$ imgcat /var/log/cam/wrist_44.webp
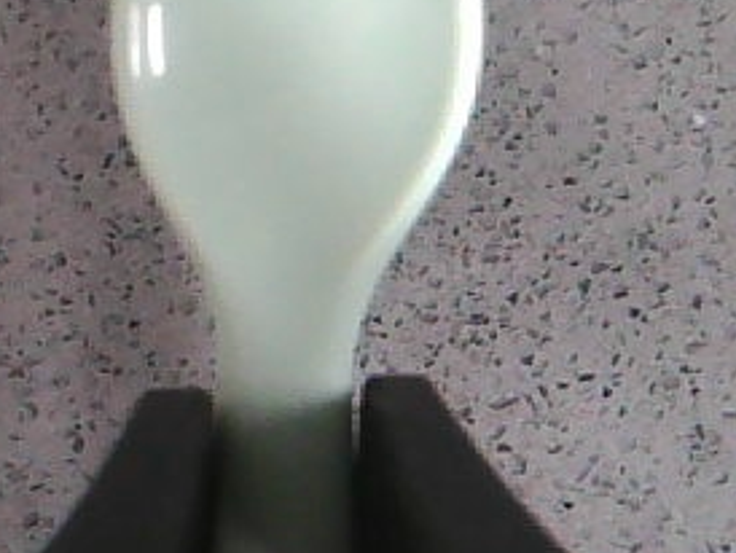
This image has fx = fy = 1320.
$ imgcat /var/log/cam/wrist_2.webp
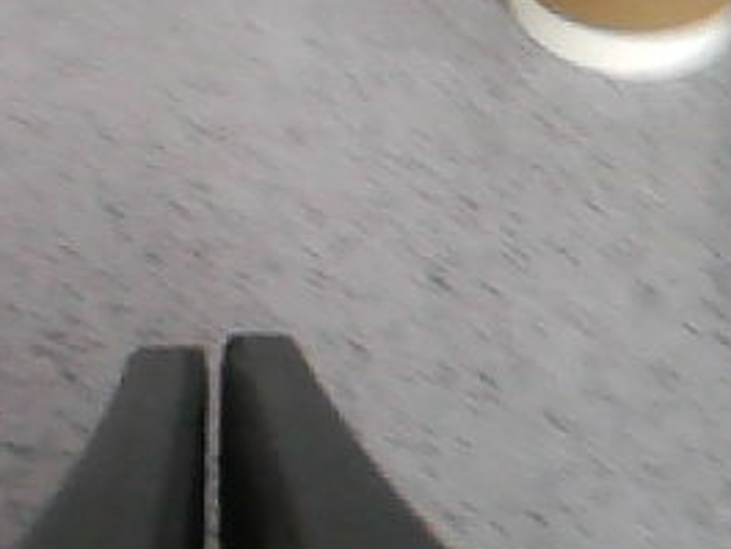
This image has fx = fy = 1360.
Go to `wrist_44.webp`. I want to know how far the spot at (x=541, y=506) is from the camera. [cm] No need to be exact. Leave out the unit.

24

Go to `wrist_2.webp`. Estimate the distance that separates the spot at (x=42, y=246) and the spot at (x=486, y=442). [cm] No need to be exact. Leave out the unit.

11

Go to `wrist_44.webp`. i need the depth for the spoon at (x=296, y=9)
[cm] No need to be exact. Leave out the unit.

11

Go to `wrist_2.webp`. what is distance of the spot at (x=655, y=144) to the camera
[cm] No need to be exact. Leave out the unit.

33

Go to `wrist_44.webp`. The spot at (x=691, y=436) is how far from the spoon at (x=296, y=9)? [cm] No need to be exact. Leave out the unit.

15

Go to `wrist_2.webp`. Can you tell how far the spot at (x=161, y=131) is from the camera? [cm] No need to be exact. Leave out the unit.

33

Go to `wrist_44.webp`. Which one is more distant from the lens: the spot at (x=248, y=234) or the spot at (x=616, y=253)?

spot at (x=616, y=253)

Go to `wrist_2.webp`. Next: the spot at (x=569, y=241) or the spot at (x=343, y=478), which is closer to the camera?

spot at (x=343, y=478)

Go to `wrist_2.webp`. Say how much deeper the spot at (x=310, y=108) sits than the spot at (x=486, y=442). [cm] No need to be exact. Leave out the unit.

5

